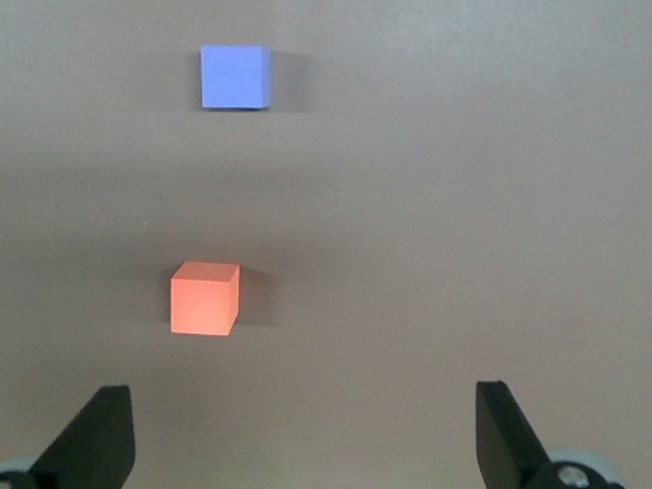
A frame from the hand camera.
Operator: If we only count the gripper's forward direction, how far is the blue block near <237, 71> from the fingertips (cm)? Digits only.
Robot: 42.3
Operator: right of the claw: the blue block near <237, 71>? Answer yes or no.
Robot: no
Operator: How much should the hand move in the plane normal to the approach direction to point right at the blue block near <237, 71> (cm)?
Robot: left: 8.8; up: 11.8
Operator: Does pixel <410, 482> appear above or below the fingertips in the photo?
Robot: below
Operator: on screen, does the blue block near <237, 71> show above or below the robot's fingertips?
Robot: above
